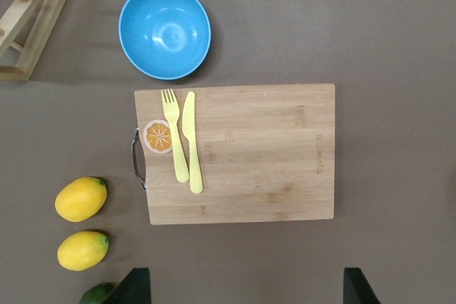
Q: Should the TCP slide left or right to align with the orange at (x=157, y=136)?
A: left
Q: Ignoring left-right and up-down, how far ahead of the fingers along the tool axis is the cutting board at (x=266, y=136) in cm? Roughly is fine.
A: 39
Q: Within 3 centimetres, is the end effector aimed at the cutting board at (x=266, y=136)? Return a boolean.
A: false
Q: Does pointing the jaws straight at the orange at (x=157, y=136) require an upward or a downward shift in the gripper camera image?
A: up
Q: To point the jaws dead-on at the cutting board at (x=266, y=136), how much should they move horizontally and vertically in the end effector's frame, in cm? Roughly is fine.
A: 1 right; 5 up
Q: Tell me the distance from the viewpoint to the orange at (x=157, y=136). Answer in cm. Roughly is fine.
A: 54
